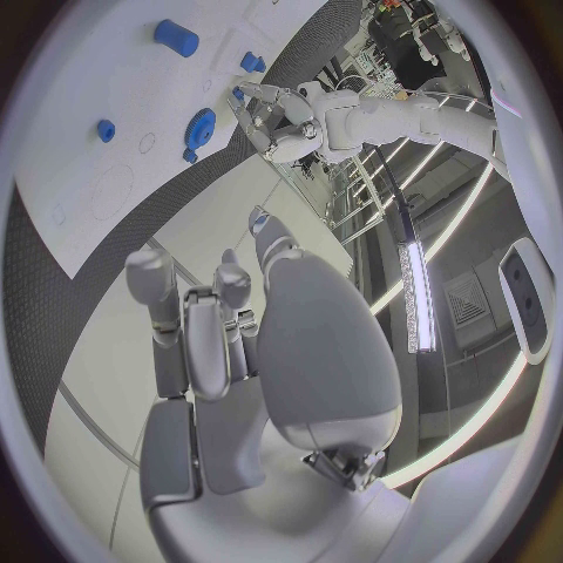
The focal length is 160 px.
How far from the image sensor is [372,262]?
7.630ft

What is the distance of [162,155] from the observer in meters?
0.167

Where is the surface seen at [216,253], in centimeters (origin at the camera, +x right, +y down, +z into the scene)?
(-41.9, -15.2, 105.0)

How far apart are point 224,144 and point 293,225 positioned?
0.871 meters

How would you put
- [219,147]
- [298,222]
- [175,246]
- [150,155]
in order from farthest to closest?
[298,222]
[175,246]
[219,147]
[150,155]

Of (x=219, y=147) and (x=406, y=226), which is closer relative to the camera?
(x=219, y=147)

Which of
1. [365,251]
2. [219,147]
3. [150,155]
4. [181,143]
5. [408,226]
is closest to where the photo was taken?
[150,155]

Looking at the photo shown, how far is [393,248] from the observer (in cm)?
208.9

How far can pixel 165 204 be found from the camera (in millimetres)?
276

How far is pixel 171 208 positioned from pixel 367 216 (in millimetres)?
3027

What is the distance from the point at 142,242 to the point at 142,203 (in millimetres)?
106

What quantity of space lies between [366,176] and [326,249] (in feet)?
1.915

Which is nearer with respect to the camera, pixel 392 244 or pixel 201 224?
pixel 201 224

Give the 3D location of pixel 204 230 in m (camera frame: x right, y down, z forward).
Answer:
(-0.495, -0.280, 1.003)

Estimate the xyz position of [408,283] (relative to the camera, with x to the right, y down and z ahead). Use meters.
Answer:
(0.535, 0.006, 0.507)

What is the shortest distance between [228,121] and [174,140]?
14.5 cm

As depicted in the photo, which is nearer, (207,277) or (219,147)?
(219,147)

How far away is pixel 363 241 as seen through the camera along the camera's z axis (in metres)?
2.603

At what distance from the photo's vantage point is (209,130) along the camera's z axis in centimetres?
20.0

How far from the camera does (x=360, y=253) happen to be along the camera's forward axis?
240.4 centimetres

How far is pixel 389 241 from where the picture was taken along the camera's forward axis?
2175 millimetres

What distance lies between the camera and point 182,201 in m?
0.347

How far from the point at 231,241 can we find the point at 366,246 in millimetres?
2398
